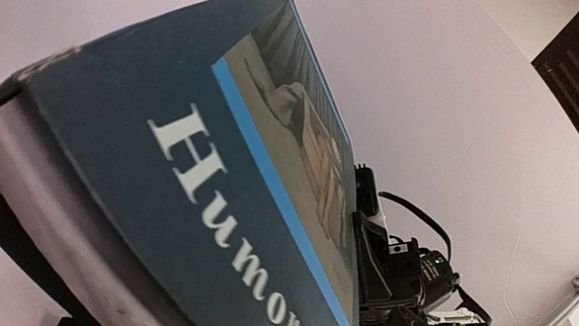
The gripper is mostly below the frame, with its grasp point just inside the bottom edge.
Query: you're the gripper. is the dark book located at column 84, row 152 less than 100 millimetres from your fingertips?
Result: yes
